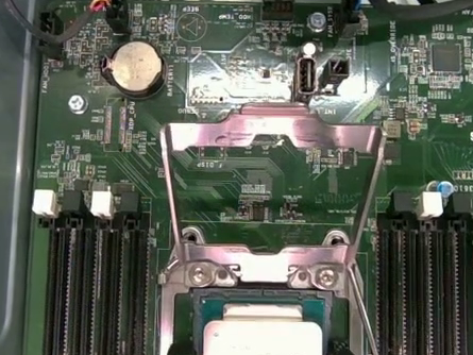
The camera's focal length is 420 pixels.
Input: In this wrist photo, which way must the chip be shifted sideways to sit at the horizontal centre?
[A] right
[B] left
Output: B
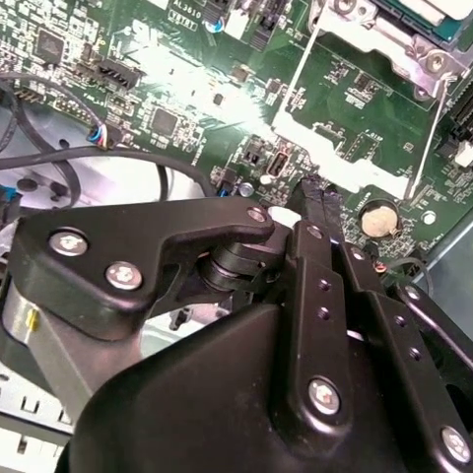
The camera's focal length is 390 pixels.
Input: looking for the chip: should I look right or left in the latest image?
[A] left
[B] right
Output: A
